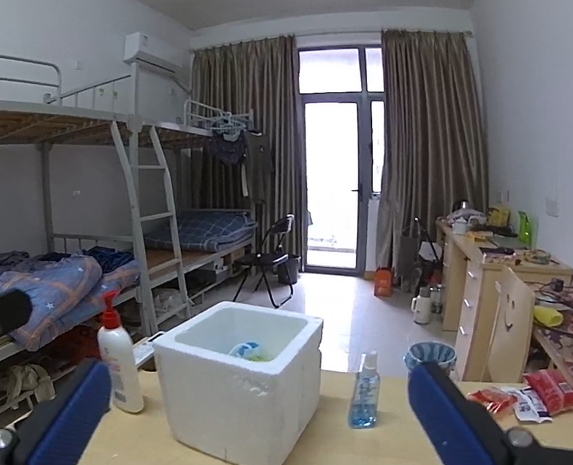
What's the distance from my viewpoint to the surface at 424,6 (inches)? 124.9in.
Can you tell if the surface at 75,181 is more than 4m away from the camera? No.
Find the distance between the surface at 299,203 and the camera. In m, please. 3.933m.
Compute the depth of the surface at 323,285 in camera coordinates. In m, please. 3.598m.
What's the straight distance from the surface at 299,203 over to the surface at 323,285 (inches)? 37.4in.
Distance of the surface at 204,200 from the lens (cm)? 420.7cm.
